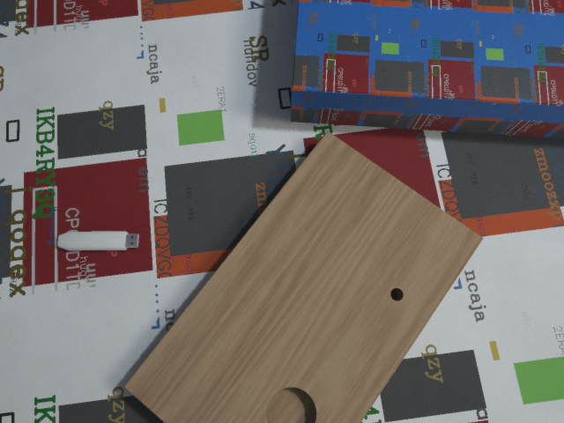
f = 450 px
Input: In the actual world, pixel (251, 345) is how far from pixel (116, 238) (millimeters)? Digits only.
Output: 102
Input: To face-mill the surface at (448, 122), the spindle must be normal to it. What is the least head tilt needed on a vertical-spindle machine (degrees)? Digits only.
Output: 90
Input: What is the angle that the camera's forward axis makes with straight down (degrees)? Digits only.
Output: 14
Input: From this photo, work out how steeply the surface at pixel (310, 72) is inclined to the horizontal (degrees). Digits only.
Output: 0
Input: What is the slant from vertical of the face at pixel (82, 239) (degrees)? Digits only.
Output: 90
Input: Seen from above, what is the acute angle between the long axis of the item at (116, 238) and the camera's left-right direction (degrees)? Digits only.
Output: 0
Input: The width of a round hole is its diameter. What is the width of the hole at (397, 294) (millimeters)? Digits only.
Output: 7
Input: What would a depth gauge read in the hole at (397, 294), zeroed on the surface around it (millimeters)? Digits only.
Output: 14
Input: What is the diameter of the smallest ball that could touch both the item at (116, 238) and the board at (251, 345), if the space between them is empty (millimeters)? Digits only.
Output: 49
